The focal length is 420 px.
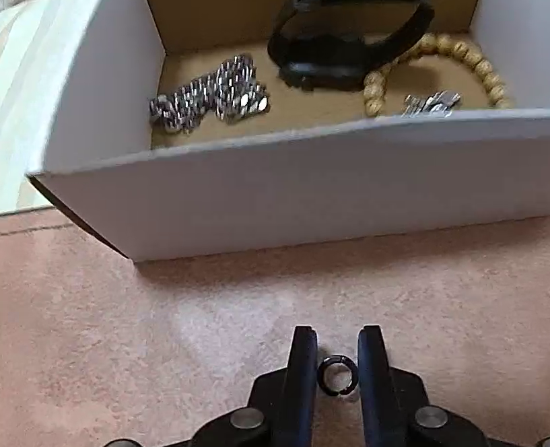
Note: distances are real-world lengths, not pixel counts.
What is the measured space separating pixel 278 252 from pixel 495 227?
0.293ft

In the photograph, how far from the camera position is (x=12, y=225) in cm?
18.0

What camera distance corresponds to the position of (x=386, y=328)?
0.464 feet

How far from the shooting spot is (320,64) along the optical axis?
0.180 meters

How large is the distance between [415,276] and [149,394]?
0.362 feet

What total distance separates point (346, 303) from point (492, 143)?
78mm

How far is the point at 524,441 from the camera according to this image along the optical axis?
0.380ft

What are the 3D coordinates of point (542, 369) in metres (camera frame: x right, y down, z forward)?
(0.100, 0.056, 0.126)

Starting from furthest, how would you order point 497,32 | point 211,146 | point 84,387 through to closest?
point 497,32 > point 84,387 > point 211,146

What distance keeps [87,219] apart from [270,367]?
0.262 feet

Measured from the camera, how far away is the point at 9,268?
17.0 cm

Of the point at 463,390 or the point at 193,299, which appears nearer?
the point at 463,390

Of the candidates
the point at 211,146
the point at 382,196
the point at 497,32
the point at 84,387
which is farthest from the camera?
the point at 497,32

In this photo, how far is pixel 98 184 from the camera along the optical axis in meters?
0.103

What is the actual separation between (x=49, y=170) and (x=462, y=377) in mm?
148

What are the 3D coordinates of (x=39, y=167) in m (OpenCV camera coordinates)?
(-0.065, -0.015, 0.099)

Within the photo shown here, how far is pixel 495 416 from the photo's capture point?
122mm

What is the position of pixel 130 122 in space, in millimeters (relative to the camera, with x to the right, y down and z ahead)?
(-61, -42, 162)

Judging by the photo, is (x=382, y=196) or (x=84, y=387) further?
(x=84, y=387)

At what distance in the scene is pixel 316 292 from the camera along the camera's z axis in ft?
0.493

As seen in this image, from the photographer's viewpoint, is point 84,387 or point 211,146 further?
point 84,387

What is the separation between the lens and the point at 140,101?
0.173m

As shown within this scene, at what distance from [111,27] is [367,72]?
0.375 ft
